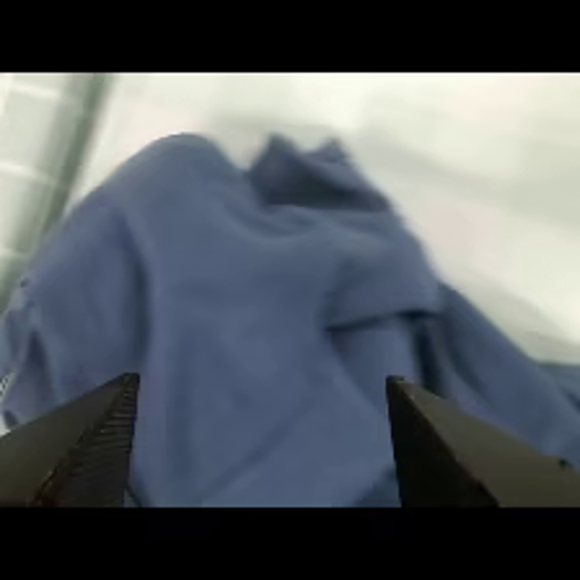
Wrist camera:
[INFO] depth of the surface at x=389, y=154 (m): 0.31
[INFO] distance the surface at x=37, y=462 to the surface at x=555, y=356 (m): 0.27
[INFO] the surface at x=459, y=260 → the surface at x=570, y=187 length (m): 0.06
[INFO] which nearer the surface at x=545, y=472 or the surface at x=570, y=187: surface at x=545, y=472
